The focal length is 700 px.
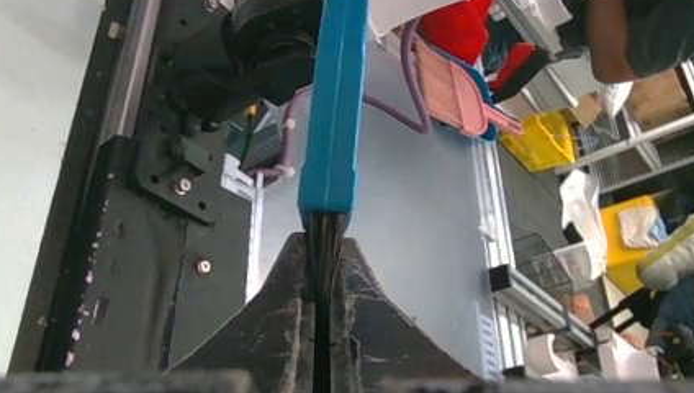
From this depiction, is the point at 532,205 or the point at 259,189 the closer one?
the point at 259,189

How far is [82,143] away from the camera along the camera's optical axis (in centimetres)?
42.4

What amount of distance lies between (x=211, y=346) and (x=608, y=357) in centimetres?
98.3

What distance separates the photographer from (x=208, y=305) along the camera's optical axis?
1.474 ft

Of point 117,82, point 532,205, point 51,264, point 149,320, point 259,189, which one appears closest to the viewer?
point 51,264

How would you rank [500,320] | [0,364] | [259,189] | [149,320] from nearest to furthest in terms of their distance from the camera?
[0,364] → [149,320] → [259,189] → [500,320]

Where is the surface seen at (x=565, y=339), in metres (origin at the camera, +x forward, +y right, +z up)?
(0.908, 0.278, -0.181)

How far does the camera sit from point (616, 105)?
375.8 centimetres

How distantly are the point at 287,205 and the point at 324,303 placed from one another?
1.514ft

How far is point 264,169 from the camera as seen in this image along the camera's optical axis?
0.551 m

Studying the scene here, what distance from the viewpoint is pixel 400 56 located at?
0.833 m

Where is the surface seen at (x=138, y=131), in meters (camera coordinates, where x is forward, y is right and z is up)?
(0.449, -0.135, 0.042)

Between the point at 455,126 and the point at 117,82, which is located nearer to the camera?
the point at 117,82

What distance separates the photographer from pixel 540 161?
3.676m

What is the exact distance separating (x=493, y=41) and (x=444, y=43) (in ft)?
1.325

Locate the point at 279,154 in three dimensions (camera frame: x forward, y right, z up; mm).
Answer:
(566, -55, 34)

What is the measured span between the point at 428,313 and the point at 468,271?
0.128 m

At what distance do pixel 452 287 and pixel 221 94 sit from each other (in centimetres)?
38.4

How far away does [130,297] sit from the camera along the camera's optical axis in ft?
1.332

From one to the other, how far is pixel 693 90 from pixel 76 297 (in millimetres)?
4164

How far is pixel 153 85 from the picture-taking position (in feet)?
1.546

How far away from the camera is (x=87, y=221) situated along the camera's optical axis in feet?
1.323

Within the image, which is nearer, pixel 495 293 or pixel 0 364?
pixel 0 364
